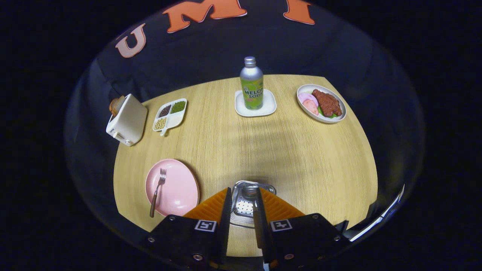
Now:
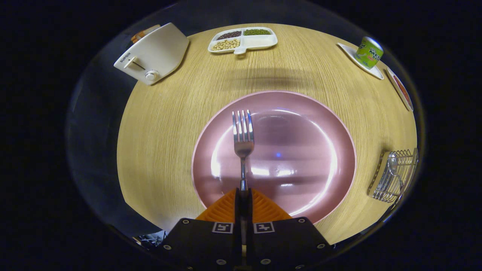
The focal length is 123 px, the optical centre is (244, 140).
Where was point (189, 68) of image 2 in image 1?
[146, 140]
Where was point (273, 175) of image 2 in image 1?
[172, 194]
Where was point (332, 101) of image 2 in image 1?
[200, 157]
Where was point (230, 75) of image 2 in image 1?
[160, 148]
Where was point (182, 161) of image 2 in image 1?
[145, 189]
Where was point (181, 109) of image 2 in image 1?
[143, 165]
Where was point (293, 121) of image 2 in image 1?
[177, 171]
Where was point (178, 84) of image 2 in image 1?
[142, 150]
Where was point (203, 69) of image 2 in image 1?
[151, 143]
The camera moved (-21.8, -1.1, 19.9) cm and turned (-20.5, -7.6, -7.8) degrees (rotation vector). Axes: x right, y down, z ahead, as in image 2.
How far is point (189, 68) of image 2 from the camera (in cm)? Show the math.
In image 1: (146, 140)
Lens distortion: too large to triangulate
Estimated depth ≈ 21.4 cm
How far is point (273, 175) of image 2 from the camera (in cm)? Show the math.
In image 1: (172, 194)
Lens distortion: too large to triangulate
Estimated depth ≈ 14.7 cm
